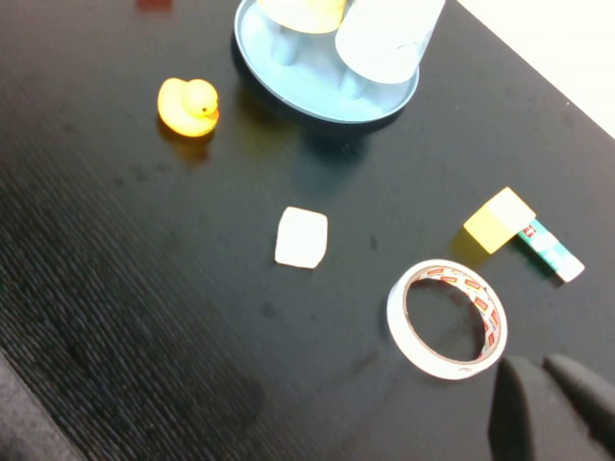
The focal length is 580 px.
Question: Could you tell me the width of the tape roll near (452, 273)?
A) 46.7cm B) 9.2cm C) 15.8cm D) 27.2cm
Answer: B

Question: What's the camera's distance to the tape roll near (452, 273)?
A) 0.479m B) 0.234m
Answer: A

